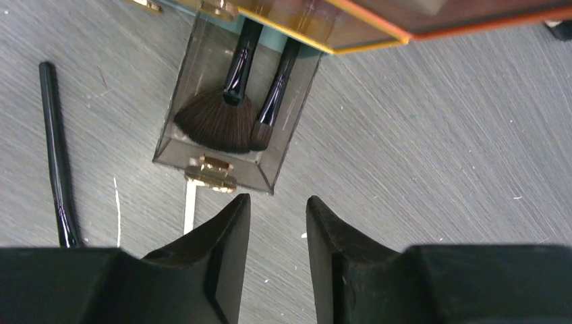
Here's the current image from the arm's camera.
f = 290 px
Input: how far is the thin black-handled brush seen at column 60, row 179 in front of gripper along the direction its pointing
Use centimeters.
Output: 5.4 centimeters.
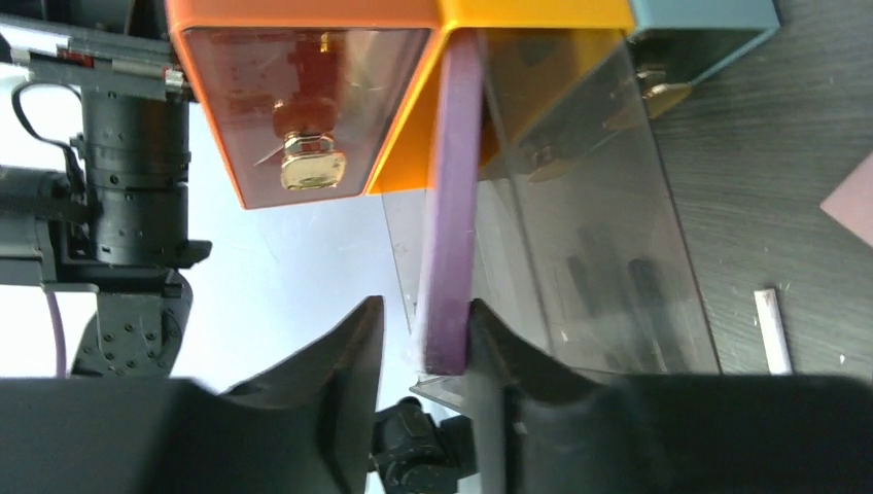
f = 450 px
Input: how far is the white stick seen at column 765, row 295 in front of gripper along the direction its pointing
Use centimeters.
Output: 2.8 centimeters.
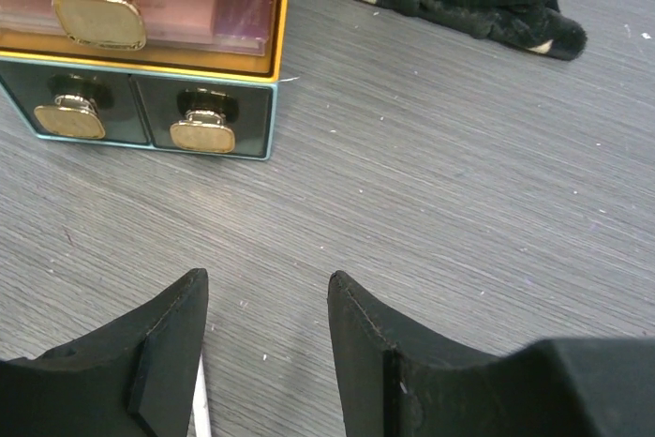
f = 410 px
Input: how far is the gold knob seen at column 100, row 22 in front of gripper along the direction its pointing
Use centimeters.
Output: 10.5 centimeters.
